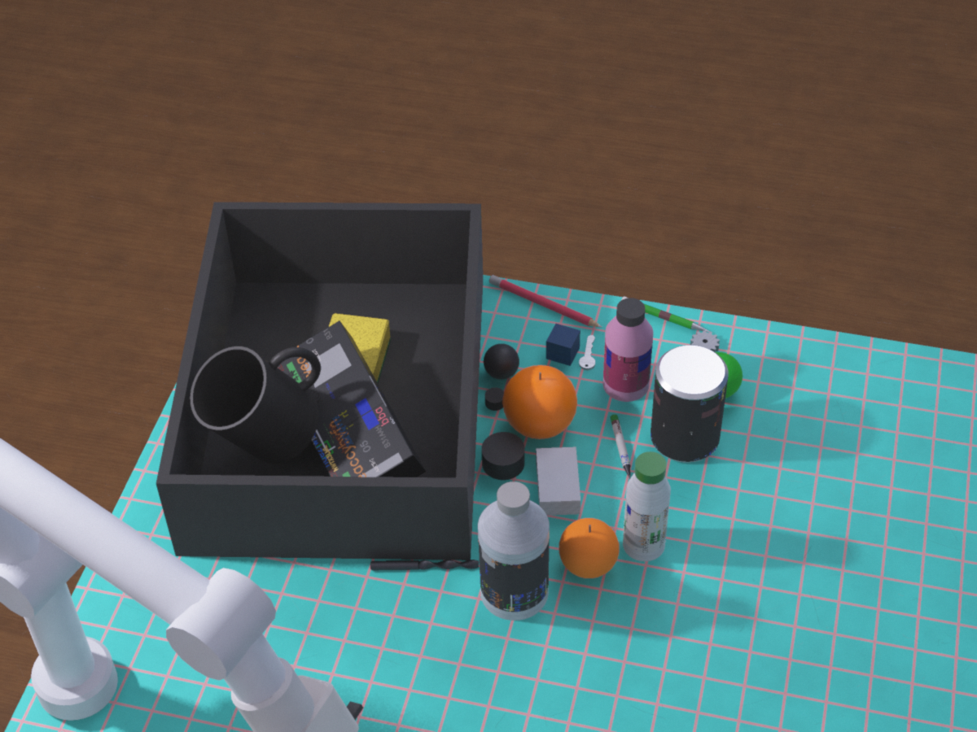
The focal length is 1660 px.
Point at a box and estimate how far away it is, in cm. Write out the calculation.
Location: (352, 411)
Endpoints: (315, 433), (383, 395)
Apparent size = sqrt((383 - 315)**2 + (433 - 395)**2) = 78 px
Real size ~ 8.0 cm
Distance from the camera = focal length * real size / apparent size = 1660 * 8.0 / 78 = 170.3 cm
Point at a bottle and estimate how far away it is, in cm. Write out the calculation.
Location: (628, 352)
Endpoints: (605, 348), (651, 351)
Apparent size = sqrt((651 - 605)**2 + (351 - 348)**2) = 46 px
Real size ~ 4.9 cm
Distance from the camera = focal length * real size / apparent size = 1660 * 4.9 / 46 = 176.8 cm
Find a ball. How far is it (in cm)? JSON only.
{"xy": [501, 361], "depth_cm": 180.9}
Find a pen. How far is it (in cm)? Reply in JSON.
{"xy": [543, 301], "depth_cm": 190.4}
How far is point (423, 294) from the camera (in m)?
1.925
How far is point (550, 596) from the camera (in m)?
1.645
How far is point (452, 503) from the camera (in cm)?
160.7
